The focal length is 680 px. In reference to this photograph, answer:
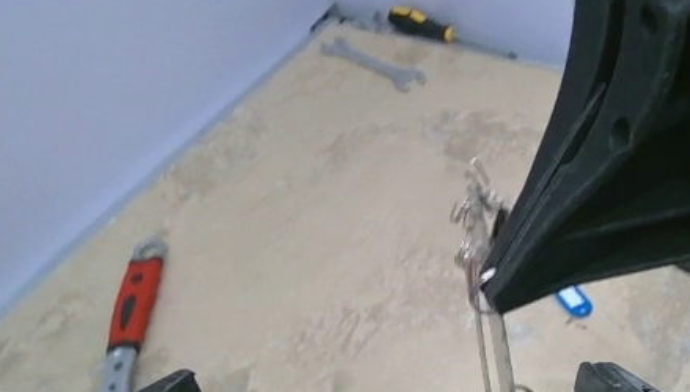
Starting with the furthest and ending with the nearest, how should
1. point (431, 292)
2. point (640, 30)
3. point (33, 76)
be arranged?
point (33, 76)
point (431, 292)
point (640, 30)

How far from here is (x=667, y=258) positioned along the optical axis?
0.214m

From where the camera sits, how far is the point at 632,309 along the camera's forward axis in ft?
1.731

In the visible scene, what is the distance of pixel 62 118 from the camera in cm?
73.7

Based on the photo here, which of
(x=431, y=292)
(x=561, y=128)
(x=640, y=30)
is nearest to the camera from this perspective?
(x=640, y=30)

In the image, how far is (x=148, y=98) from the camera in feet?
2.660

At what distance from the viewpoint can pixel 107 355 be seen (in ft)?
2.001

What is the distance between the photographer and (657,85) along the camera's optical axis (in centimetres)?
16.7

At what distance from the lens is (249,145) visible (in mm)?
808

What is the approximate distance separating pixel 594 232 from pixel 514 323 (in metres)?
0.356

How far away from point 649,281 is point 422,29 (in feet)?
1.623

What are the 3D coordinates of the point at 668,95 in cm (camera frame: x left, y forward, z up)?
(-8.7, 17.5, 2.7)

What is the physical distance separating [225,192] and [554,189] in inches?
22.95

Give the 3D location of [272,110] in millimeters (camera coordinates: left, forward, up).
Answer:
(83, 847, 100)

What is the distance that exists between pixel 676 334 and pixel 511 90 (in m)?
0.363

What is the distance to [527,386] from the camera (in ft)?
1.643

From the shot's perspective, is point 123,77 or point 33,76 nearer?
point 33,76

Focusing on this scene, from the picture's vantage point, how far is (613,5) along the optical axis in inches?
7.12

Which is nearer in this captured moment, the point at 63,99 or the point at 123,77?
the point at 63,99

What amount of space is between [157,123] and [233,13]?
16.8 centimetres

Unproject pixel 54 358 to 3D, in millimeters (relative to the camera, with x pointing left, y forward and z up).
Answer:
(262, 639, -149)

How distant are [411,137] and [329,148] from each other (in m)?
0.092

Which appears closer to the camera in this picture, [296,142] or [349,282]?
[349,282]
